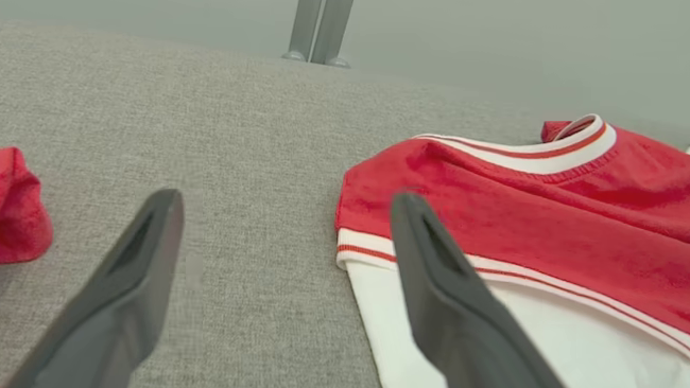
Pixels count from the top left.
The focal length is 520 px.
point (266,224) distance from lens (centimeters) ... 24.4
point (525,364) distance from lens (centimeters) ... 7.1
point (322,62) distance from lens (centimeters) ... 77.3
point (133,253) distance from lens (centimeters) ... 8.4
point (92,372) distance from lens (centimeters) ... 6.5
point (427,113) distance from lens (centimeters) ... 38.6
